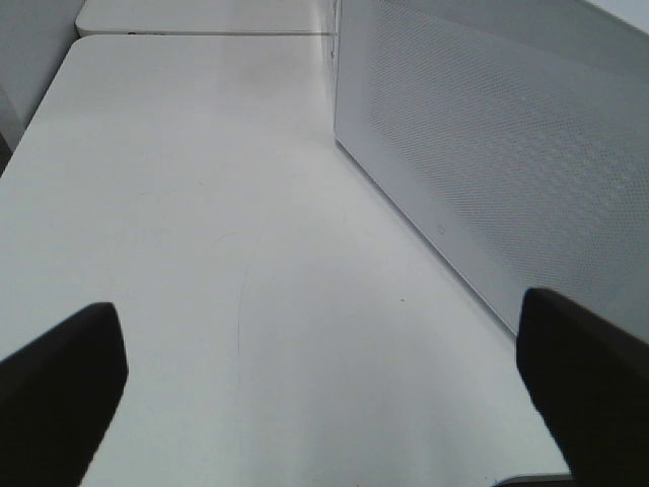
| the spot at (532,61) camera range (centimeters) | 28.4 |
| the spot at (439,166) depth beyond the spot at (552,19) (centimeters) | 13.2 |
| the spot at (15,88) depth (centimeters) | 55.2 |
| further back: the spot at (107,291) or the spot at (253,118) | spot at (253,118) |
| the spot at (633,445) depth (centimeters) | 8.3 |
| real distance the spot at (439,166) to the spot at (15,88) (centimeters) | 46.7 |
